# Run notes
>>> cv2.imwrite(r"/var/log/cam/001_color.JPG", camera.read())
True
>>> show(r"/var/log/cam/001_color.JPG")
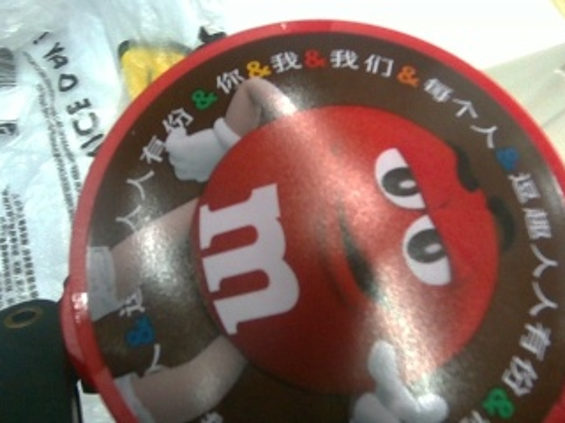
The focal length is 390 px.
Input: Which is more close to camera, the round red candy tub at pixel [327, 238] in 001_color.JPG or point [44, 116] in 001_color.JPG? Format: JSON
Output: {"value": "round red candy tub at pixel [327, 238] in 001_color.JPG"}
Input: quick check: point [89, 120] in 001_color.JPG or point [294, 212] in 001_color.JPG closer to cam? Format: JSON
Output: {"value": "point [294, 212] in 001_color.JPG"}
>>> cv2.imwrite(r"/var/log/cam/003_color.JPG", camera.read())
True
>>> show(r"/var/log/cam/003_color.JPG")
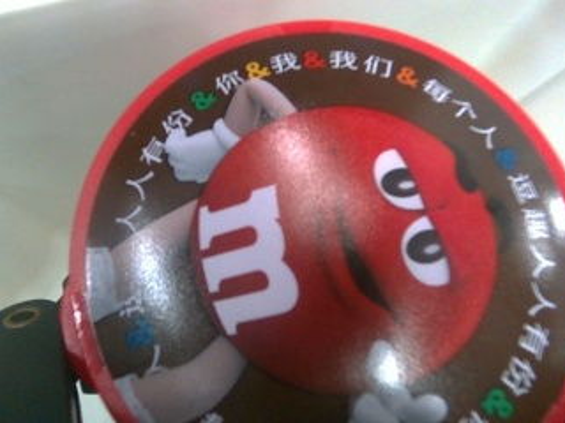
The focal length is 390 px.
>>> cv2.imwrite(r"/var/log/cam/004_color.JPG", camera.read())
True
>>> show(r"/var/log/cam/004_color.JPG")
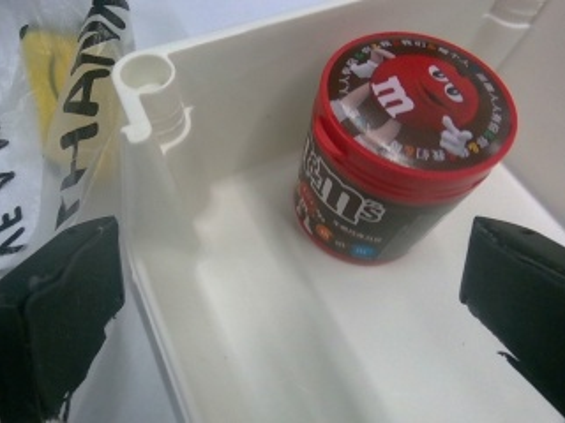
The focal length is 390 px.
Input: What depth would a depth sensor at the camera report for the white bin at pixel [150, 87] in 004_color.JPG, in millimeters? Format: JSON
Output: {"value_mm": 115}
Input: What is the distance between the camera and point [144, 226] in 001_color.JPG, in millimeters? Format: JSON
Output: {"value_mm": 60}
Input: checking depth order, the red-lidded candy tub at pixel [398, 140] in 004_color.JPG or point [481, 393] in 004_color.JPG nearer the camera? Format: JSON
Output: {"value": "red-lidded candy tub at pixel [398, 140] in 004_color.JPG"}
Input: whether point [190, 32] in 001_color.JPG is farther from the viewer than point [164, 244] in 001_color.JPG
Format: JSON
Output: {"value": true}
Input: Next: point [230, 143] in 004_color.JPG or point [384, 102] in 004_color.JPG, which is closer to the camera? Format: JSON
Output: {"value": "point [384, 102] in 004_color.JPG"}
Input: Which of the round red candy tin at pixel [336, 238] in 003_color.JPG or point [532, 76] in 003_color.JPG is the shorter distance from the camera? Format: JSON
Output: {"value": "round red candy tin at pixel [336, 238] in 003_color.JPG"}
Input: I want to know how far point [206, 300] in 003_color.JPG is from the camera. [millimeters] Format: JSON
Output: {"value_mm": 39}
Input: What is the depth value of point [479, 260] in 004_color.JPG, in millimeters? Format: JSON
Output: {"value_mm": 88}
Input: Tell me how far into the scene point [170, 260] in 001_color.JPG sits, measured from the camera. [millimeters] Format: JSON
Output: {"value_mm": 59}
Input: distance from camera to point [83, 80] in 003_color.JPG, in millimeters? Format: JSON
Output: {"value_mm": 62}
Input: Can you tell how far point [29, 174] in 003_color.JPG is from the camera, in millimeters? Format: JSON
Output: {"value_mm": 81}
